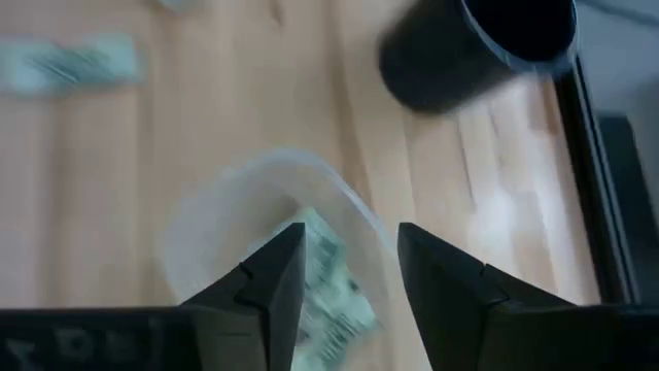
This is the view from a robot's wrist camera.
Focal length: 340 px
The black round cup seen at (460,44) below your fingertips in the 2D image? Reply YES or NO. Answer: NO
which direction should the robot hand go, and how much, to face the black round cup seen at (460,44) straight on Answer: 0.06 meters right, then 0.06 meters up
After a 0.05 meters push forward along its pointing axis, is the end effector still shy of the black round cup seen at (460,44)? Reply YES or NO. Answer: YES
